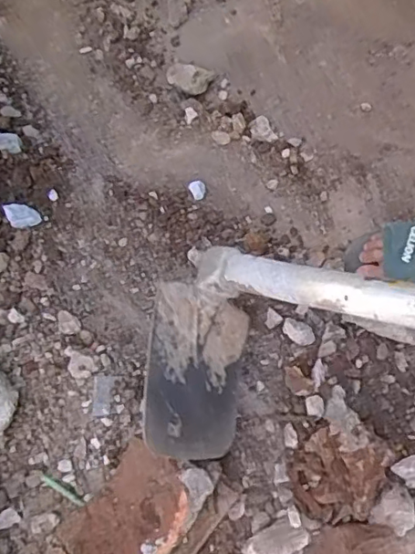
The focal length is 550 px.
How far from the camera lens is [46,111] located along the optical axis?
0.929 meters

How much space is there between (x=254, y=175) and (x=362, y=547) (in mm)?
554

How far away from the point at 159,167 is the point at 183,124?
86 millimetres

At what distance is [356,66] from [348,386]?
1.877 feet

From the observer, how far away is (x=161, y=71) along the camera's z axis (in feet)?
3.132

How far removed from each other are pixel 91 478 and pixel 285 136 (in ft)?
1.991

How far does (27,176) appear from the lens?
2.859ft

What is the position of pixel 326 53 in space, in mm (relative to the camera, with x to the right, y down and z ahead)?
(213, -401, 980)

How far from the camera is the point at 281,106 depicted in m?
0.939

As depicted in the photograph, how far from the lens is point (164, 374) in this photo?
0.639 m

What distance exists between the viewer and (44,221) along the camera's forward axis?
0.863 metres

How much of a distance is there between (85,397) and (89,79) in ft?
1.773

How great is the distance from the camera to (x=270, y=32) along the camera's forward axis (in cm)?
99.0

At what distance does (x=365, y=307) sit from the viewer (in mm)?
527

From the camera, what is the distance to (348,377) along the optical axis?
0.760 metres

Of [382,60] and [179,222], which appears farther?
[382,60]

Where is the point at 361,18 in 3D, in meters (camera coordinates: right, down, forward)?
(0.285, -0.477, 1.008)

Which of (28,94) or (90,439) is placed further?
(28,94)

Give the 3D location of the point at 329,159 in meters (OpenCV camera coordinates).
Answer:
(0.203, -0.196, 0.908)

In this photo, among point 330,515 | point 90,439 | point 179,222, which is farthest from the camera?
point 179,222

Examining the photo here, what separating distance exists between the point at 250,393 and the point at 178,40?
0.623 meters

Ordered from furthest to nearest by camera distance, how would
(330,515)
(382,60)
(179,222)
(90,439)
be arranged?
(382,60) → (179,222) → (90,439) → (330,515)

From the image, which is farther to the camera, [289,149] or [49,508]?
[289,149]
